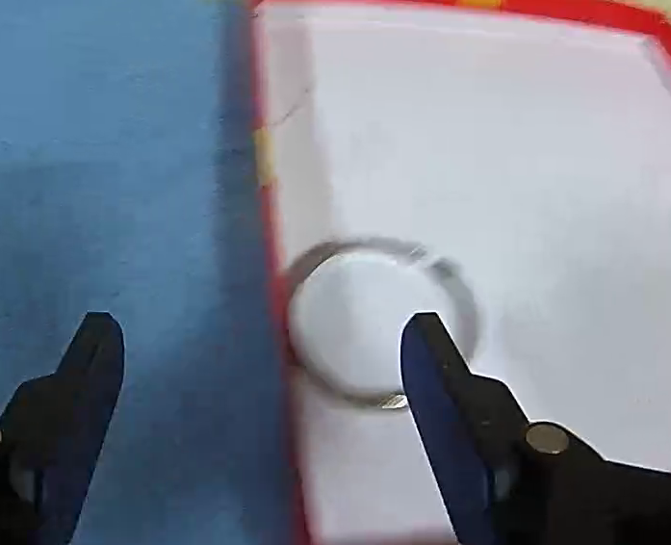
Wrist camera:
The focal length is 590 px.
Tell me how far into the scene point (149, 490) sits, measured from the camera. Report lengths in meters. 0.157 m
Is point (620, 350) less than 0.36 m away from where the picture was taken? Yes
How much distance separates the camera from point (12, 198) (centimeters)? 19.4 cm
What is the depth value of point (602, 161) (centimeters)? 26.2 cm
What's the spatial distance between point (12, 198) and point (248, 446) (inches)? 4.9 in
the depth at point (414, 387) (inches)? 4.5 in
